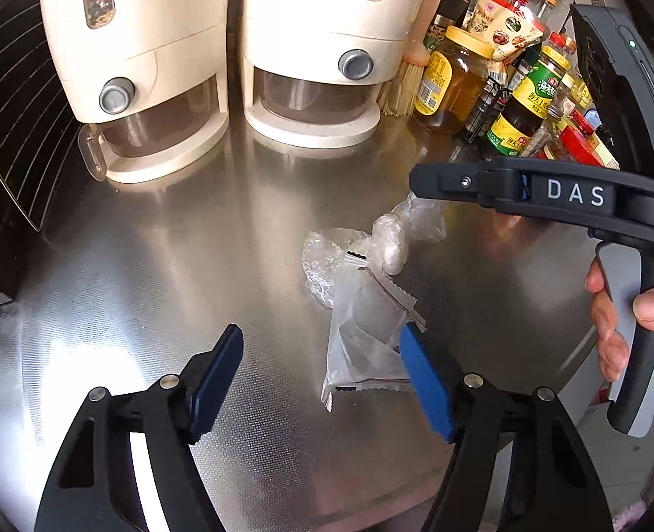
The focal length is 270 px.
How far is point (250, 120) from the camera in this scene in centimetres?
23.9

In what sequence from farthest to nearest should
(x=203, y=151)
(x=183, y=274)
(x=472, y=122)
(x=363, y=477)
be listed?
1. (x=472, y=122)
2. (x=203, y=151)
3. (x=183, y=274)
4. (x=363, y=477)

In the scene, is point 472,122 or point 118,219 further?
point 472,122

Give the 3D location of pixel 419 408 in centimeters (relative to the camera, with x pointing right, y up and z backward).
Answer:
(5.9, -9.1, -14.8)

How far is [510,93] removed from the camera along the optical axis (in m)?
0.218

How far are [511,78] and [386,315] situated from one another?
14.11 inches

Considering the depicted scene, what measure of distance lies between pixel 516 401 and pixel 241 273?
0.542ft

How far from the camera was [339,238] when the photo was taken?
0.158 metres

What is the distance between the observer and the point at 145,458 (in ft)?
0.344

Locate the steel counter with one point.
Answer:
(147, 282)

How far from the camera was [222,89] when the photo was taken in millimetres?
203

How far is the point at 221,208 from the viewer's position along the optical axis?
19.4 cm

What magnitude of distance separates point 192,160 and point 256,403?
0.205 m

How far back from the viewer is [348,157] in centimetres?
24.2

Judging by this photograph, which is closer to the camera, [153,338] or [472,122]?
[153,338]

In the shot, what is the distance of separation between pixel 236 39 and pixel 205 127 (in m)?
0.095

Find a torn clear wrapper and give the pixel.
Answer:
[363, 344]

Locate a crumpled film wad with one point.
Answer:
(389, 243)

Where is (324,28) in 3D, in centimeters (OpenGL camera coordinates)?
(-0.1, 16.3, -13.3)

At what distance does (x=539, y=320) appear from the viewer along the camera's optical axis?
19.2cm
